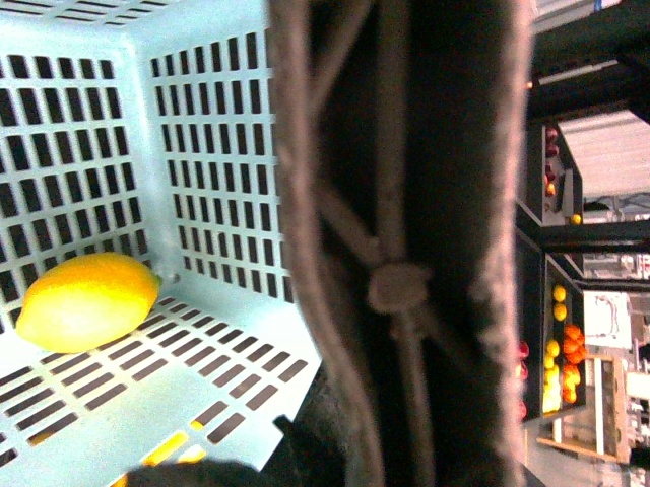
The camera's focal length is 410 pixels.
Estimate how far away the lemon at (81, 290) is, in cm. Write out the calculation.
Actual span ≈ 6.0 cm
Edges: (66, 260), (107, 342)
Apparent span = √((107 - 66)² + (342 - 260)²) = 92 px
Distance = focal length × actual span / apparent span = 410 × 6.0 / 92 = 26.7 cm
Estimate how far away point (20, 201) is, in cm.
25.4
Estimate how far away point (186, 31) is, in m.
0.26
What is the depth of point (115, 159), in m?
0.29
